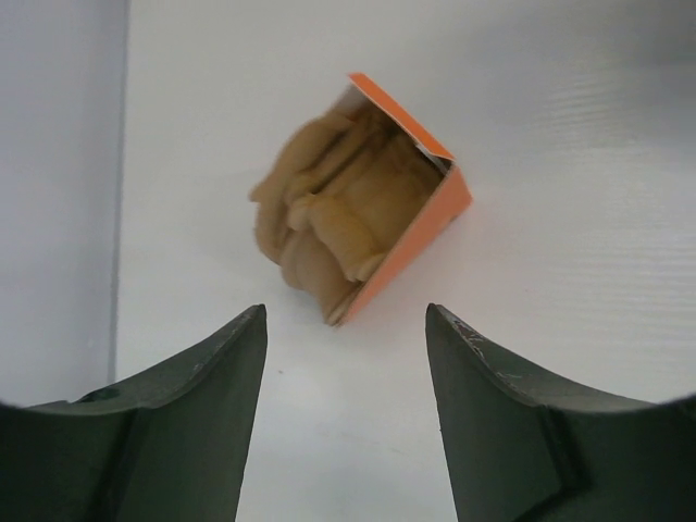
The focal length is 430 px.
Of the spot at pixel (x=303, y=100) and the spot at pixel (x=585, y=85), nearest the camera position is the spot at pixel (x=585, y=85).
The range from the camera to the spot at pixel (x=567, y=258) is 0.250 metres.
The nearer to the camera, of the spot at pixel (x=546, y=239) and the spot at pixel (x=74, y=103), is the spot at pixel (x=546, y=239).
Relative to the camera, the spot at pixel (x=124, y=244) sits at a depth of 0.395 metres.
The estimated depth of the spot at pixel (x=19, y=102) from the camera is 0.329 metres.
